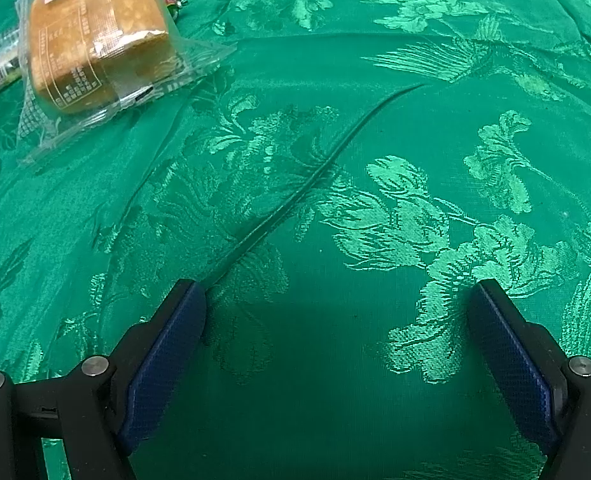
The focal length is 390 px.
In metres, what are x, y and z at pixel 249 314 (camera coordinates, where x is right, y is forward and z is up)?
(-0.014, 0.118, -0.023)

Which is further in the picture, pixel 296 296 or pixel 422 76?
pixel 422 76

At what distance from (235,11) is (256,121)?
0.105 metres

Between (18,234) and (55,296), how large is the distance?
4.1 cm

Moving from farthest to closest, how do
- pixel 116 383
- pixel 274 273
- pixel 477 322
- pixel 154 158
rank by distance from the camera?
1. pixel 154 158
2. pixel 274 273
3. pixel 477 322
4. pixel 116 383

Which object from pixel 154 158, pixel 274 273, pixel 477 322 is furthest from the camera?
pixel 154 158

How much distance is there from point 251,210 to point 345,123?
2.06 inches

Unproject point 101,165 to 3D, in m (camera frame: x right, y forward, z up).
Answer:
(-0.085, 0.153, 0.029)

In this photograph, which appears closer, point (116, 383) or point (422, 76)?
point (116, 383)

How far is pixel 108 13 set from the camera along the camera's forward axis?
130 millimetres

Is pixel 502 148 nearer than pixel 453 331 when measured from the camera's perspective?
No

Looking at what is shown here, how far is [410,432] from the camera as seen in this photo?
9.5 centimetres

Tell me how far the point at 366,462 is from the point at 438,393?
0.091 feet

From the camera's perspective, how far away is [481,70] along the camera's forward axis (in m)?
0.160

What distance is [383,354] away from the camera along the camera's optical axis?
0.107 metres

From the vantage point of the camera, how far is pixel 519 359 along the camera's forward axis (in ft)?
0.242

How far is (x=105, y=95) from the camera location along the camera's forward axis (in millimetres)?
146

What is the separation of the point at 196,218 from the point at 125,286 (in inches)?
1.38

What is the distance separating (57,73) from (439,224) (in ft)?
0.518

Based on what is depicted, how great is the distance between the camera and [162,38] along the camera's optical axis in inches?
5.40

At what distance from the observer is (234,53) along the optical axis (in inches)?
7.21

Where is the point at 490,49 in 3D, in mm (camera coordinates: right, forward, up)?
(102, 168, 97)

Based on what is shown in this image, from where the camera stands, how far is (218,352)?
0.370 ft
